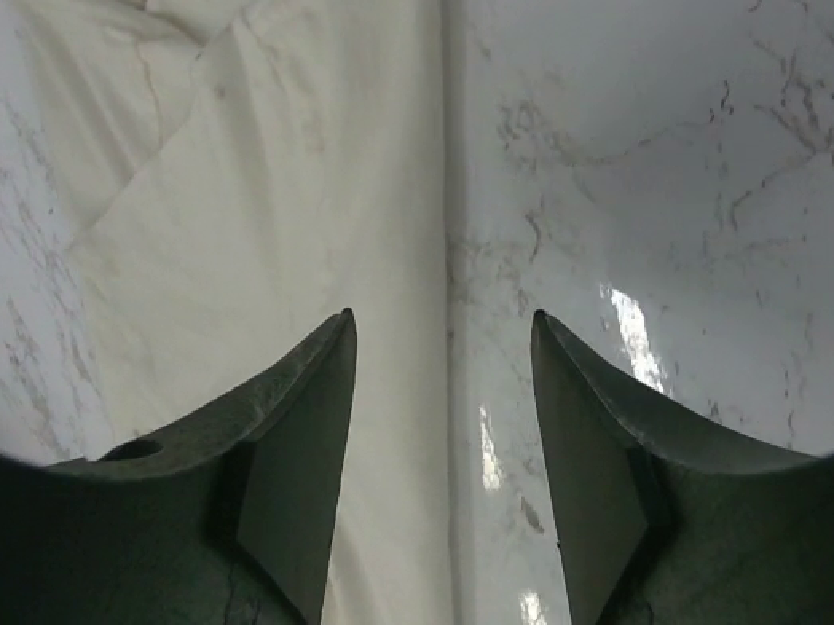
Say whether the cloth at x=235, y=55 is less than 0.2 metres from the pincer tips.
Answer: Yep.
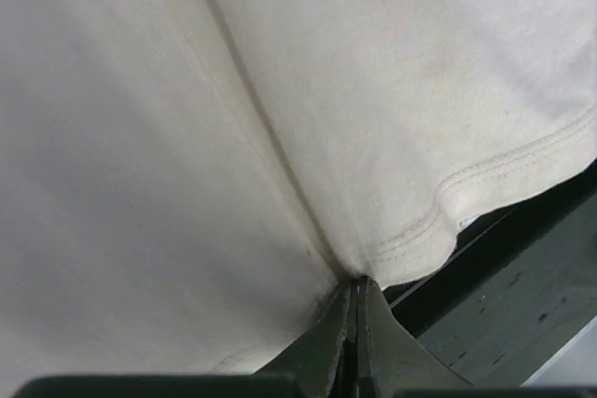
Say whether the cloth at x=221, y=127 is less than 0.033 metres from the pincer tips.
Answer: Nope.
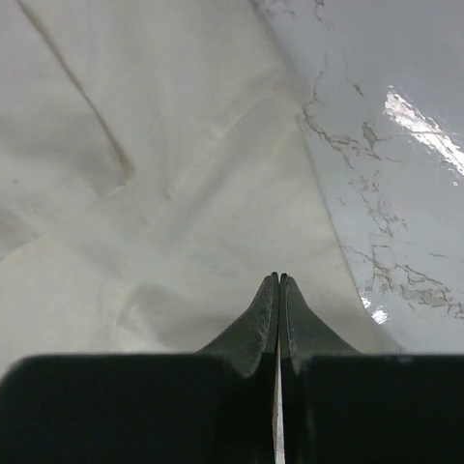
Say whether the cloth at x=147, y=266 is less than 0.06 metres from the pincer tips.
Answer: Nope.
